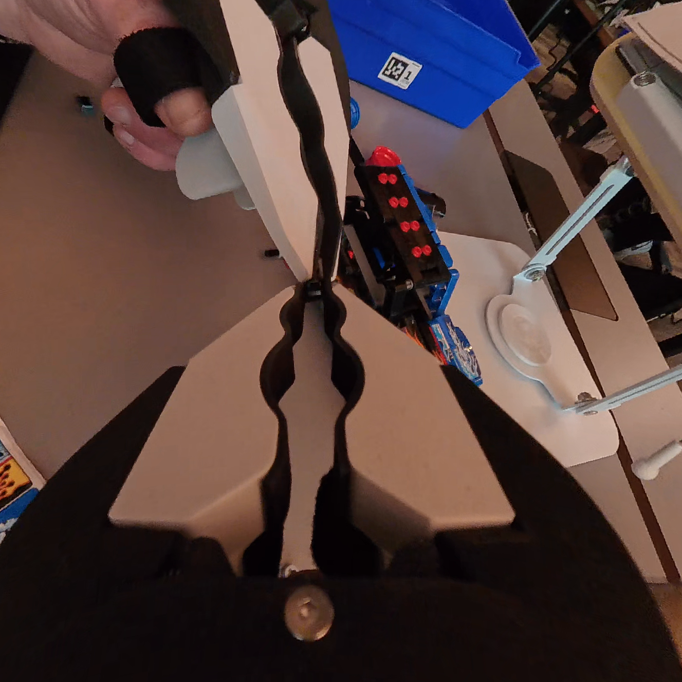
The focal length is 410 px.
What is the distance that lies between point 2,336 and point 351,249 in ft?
0.602

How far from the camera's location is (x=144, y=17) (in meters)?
0.138

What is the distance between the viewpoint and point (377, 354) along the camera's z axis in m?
0.100

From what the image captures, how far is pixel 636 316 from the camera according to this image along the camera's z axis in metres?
0.547

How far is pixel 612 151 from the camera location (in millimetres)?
2633

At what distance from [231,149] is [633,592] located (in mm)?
143

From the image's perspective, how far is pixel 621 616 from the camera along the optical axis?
0.187ft

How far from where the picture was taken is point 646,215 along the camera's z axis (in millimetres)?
1979

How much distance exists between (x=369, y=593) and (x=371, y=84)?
0.522 metres

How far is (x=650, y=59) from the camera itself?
11.25 inches

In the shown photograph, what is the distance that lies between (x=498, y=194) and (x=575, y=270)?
13.0 centimetres

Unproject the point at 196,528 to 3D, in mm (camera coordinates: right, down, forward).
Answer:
(-22, 28, 62)

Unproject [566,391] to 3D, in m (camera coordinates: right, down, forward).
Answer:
(0.199, 0.043, 0.388)

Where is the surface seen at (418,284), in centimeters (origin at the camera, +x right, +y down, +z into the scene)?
(4.0, -3.2, 22.6)

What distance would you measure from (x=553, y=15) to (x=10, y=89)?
3.588ft

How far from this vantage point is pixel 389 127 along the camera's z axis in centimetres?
45.2

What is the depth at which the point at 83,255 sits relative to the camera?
8.72 inches
